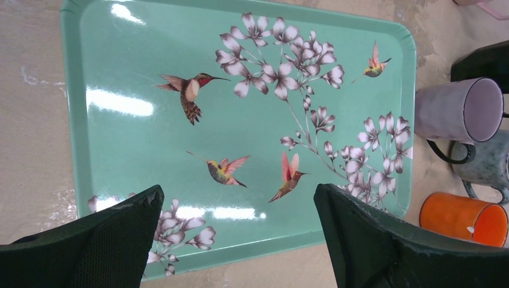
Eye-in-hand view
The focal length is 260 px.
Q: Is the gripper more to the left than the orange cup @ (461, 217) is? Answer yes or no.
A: Yes.
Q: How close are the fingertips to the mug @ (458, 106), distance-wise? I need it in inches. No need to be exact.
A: Approximately 14 in.
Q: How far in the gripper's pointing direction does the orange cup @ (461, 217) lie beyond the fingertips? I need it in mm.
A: Approximately 98 mm.
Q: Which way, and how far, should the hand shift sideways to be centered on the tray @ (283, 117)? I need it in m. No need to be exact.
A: 0.04 m right.
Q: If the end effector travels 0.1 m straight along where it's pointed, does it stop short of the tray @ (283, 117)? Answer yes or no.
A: Yes.
